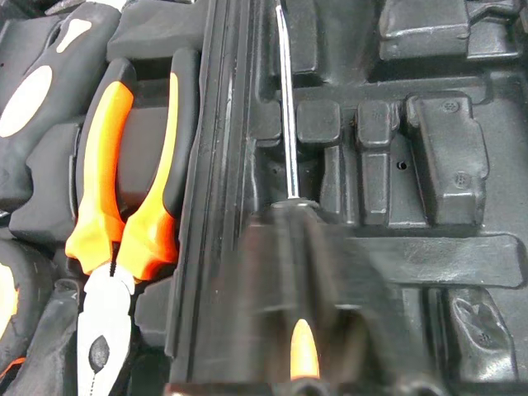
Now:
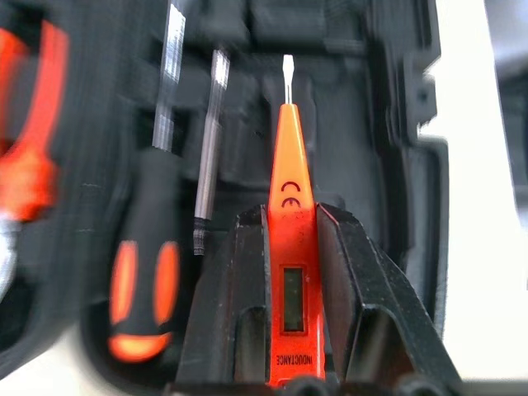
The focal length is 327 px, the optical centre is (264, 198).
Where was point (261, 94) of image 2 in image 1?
[404, 120]
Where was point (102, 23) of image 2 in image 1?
[220, 65]
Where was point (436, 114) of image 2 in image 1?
out of view
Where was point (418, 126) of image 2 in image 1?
out of view
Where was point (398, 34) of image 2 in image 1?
out of view
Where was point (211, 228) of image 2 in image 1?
hidden
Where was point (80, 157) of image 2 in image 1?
[204, 205]
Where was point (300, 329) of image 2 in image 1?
out of view
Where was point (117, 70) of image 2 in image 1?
[239, 109]
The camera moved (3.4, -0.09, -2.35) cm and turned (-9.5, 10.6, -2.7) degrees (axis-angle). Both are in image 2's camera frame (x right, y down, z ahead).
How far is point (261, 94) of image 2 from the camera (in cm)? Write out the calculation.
Match in image 1: (404, 120)
Lens distortion: small
Without the rotation = (404, 120) rotated by (9.5, -10.6, 2.7) degrees = (347, 72)
Disparity in x = 347 - 261 = 86 px
Pixels from centre = 347 - 264 = 83 px
Depth = (focal length * move right - pixels from centre * move ahead) / disparity = (327 * 3.4 - 83 * (-2.35)) / 86 = (1111.8 - (-195.05)) / 86 = 1306.85 / 86 = 15.2 cm
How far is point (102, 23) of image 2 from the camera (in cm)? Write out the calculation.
Match in image 1: (220, 65)
Lens distortion: small
Without the rotation = (220, 65) rotated by (9.5, -10.6, 2.7) degrees = (158, -15)
Disparity in x = 158 - 102 = 56 px
Pixels from centre = 158 - 264 = -106 px
Depth = (focal length * move right - pixels from centre * move ahead) / disparity = (327 * 3.4 - (-106) * (-2.35)) / 56 = (1111.8 - 249.1) / 56 = 862.7 / 56 = 15.4 cm
